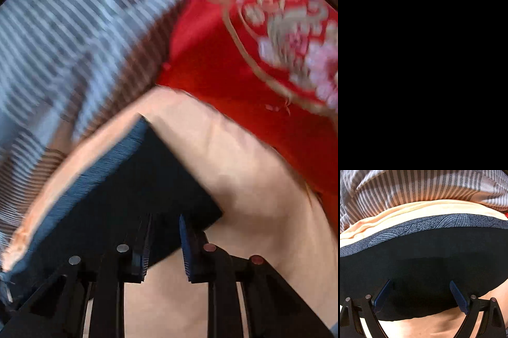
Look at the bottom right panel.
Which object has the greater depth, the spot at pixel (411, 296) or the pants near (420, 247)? pants near (420, 247)
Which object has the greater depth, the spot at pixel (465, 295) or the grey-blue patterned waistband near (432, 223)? grey-blue patterned waistband near (432, 223)
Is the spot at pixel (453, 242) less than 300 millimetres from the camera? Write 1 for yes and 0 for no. 1
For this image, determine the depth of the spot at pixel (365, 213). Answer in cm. 17.0
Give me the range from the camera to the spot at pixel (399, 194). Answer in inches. 5.8
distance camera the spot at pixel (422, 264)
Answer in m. 0.126
